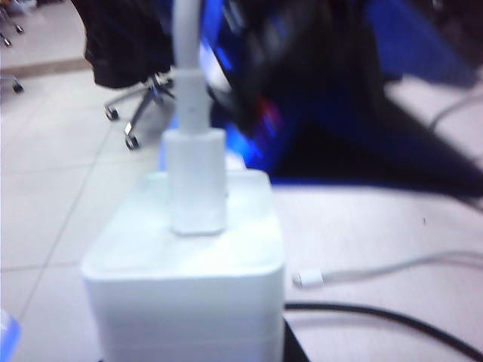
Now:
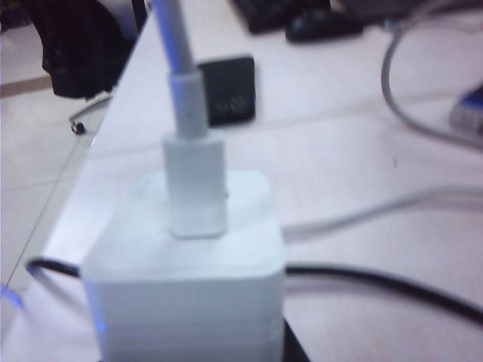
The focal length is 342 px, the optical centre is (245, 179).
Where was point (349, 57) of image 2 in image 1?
hidden
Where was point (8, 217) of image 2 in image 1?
[47, 196]
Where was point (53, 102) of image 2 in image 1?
[89, 85]
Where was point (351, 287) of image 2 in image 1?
[386, 326]
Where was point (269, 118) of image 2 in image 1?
hidden
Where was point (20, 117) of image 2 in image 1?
[56, 98]
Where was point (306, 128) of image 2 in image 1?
hidden
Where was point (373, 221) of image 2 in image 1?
[405, 272]
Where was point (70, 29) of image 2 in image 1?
[115, 23]
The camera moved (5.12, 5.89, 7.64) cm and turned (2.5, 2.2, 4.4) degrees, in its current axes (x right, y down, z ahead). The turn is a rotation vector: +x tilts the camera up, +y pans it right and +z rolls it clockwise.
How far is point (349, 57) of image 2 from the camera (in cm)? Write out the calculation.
In image 1: hidden, so can't triangulate
Estimated depth ≈ 46.1 cm
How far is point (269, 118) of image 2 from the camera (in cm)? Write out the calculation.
In image 1: hidden, so can't triangulate
Estimated depth ≈ 37.3 cm
